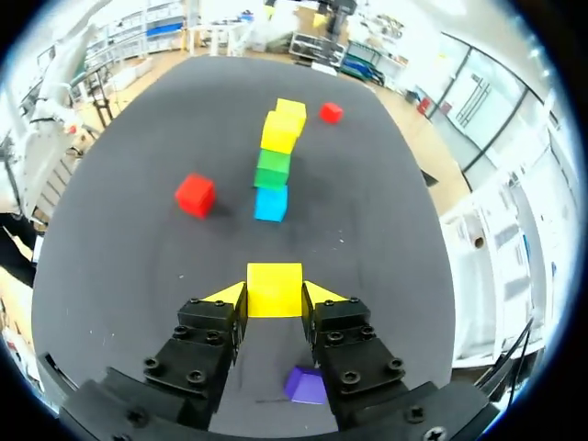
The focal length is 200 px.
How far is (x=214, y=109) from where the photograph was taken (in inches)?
11.71

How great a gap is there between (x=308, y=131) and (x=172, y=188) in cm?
22.9

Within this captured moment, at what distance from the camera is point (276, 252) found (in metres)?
0.196

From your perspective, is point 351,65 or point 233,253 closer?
point 233,253

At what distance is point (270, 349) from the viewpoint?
14.7 centimetres

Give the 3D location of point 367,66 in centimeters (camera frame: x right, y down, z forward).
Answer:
(160.4, -277.1, 257.6)

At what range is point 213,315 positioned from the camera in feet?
0.225

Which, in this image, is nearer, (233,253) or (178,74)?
(233,253)

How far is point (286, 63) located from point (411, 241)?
618mm

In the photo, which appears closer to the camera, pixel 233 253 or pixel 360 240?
pixel 233 253

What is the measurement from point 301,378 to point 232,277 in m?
0.114

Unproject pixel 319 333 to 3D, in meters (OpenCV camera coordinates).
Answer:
(0.015, 0.048, 0.067)

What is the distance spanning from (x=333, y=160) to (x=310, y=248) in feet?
0.490

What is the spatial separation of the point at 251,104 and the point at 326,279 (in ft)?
1.061

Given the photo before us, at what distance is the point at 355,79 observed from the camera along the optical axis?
260.4 centimetres

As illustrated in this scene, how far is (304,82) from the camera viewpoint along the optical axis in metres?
0.424

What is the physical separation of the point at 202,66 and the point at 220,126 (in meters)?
0.344

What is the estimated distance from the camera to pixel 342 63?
2567mm

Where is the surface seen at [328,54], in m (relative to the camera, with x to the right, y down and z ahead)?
(0.541, -1.871, 1.647)

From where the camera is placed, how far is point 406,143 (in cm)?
37.1

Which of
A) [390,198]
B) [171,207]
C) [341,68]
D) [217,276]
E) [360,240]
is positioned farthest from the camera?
[341,68]

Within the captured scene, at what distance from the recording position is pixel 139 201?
0.625 feet

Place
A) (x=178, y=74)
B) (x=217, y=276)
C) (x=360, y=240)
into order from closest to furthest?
(x=217, y=276)
(x=360, y=240)
(x=178, y=74)
